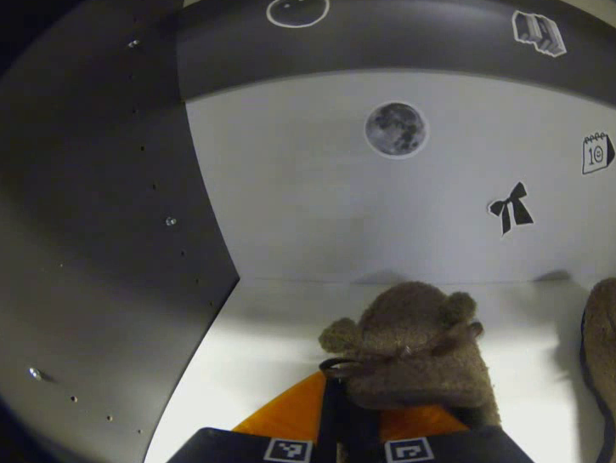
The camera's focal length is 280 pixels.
In this image, the depth of the smooth white shelf near (248,358) is roughly nineteen centimetres.
The distance from the camera to the spot at pixel (371,425) is seven centimetres.
The camera depth at the spot at pixel (407,444) is five centimetres.
The spot at pixel (510,328) has a depth from the camera of seventeen centimetres.
